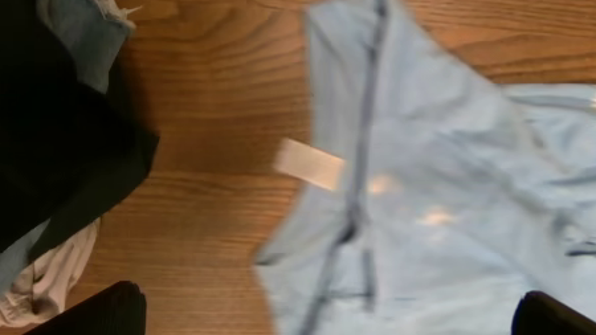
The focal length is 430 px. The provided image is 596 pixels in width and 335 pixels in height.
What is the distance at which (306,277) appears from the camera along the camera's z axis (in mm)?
363

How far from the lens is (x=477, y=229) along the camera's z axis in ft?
1.186

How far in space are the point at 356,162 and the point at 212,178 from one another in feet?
0.370

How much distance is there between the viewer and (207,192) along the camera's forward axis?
340 mm

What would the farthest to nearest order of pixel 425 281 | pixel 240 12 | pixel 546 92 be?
pixel 425 281
pixel 546 92
pixel 240 12

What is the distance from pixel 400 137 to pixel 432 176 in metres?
0.044

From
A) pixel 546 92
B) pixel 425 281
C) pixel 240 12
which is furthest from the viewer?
pixel 425 281

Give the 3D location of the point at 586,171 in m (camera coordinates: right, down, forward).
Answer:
(0.251, 0.004, 0.354)

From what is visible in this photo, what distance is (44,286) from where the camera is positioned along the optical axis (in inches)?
12.69

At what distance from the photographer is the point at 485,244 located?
1.200 feet

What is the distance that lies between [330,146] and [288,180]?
43 millimetres

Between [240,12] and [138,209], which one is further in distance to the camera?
[138,209]

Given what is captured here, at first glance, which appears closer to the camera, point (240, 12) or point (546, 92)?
point (240, 12)

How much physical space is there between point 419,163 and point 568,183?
0.456 ft

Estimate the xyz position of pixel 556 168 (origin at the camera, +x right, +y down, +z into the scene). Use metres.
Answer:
(0.223, 0.001, 0.352)

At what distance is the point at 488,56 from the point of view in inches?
12.82

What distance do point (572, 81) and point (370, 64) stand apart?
0.565 ft

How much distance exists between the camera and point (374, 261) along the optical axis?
363mm

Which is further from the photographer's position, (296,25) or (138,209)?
(138,209)

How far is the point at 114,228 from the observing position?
34.3 cm

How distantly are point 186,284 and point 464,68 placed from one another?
11.08 inches

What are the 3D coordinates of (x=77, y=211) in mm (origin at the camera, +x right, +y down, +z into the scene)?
(-141, 28, 288)

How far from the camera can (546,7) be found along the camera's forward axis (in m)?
0.319
